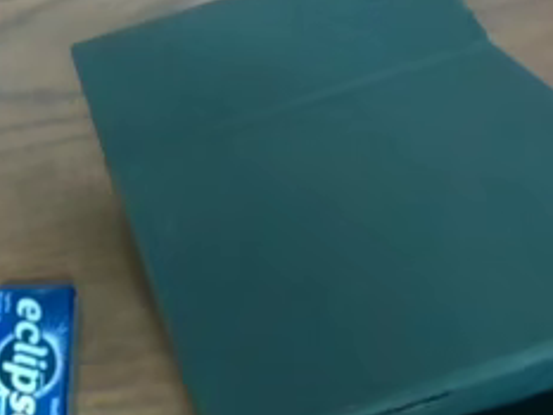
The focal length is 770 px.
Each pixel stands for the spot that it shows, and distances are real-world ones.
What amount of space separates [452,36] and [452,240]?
0.149 meters

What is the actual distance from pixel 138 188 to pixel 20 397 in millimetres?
113

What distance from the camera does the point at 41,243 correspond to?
14.15 inches

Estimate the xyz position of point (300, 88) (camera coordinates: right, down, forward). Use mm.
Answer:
(9, -59, 403)

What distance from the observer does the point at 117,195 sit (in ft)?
1.222

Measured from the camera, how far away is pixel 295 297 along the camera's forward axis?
296mm

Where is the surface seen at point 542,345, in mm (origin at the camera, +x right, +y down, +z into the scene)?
(85, 46, 272)

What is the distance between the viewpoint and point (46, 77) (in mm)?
402

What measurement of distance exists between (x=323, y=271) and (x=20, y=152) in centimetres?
17.3

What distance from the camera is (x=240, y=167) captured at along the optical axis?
36.6 cm

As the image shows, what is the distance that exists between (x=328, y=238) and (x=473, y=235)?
53 mm

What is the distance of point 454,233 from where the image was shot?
317 millimetres

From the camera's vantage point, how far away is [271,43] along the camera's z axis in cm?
41.5

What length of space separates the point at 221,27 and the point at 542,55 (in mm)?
159

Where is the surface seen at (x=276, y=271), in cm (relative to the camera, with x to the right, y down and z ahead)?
(-0.1, 2.5, 30.9)

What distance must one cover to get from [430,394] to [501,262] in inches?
2.57

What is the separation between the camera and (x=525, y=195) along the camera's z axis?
33.0 cm

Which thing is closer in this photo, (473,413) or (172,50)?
(473,413)

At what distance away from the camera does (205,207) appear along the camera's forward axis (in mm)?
344
